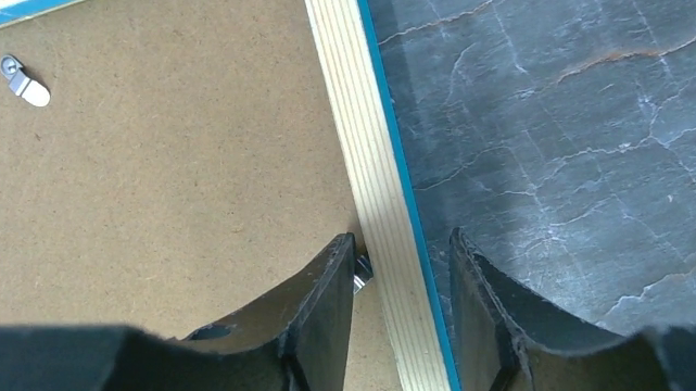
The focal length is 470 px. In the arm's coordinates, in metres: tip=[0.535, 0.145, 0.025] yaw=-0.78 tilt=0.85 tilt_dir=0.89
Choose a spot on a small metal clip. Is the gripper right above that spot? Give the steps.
Small metal clip: pixel (27, 88)
Spot straight below the gripper: (401, 243)
Gap right in the image ≈ -0.131 m
Gap up in the image ≈ 0.052 m
Image right, in the arm's axes = (cos(yaw), sin(yaw)) = (cos(-0.78), sin(-0.78)) = (0.711, -0.703)
Image up, in the arm's axes = (-sin(yaw), cos(yaw)) = (0.703, 0.711)
Move = gap right * image right + gap up * image up = -0.131 * (0.711, -0.703) + 0.052 * (0.703, 0.711) = (-0.057, 0.129) m
Target = tip + move = (0.535, 0.145) + (-0.057, 0.129) = (0.478, 0.274) m
Length of the move = sqrt((-0.057)^2 + 0.129^2) = 0.141 m
Lined up (within 0.02 m)? 0.141 >= 0.02, so no
